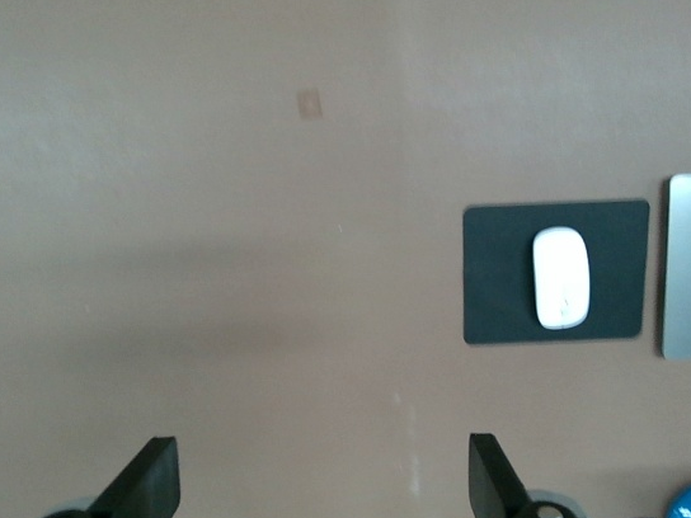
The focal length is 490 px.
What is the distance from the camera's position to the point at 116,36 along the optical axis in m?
0.516

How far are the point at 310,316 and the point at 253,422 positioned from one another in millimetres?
152

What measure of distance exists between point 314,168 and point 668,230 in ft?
1.307

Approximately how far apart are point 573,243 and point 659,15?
9.72 inches

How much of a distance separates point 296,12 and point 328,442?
48.8cm

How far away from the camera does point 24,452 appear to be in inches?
24.21

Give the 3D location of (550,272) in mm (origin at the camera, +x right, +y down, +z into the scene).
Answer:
(228, 15, 540)

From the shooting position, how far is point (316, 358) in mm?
579

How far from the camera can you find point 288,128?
0.530 metres

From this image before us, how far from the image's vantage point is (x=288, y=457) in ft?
1.983

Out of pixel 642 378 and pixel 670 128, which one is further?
pixel 642 378

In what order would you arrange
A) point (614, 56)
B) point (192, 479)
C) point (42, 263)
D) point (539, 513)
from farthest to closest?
point (192, 479), point (42, 263), point (614, 56), point (539, 513)

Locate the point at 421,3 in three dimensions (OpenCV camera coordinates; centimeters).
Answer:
(7.7, -26.2, 49.9)

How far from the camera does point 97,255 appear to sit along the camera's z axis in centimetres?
56.4

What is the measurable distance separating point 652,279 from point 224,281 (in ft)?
1.598

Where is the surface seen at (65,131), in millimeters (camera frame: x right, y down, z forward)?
(-304, -139, 537)

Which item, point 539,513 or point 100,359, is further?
point 100,359

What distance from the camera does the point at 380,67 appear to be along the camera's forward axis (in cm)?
51.3

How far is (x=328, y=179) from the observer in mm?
539

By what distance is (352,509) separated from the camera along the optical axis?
0.616 m

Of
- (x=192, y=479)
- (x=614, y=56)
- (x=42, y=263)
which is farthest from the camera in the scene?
(x=192, y=479)

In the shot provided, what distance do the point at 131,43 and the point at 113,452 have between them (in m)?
0.478
